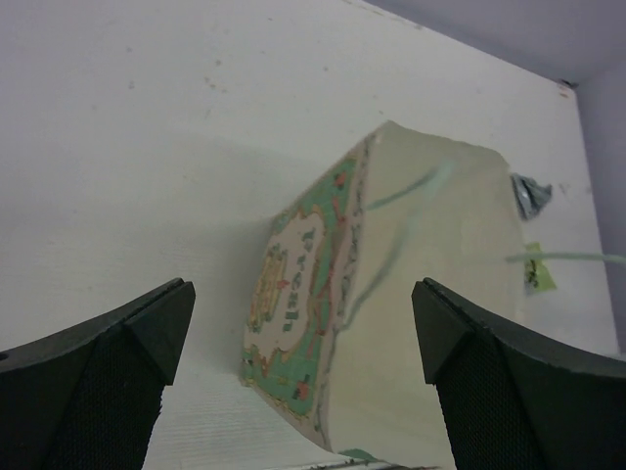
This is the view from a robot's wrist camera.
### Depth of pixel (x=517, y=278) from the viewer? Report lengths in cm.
27.7

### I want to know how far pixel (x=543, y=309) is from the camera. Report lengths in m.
0.661

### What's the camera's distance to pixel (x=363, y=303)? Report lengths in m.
0.229

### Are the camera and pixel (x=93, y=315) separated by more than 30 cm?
Yes.

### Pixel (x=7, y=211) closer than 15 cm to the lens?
No.

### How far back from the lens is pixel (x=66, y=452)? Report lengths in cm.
7.6

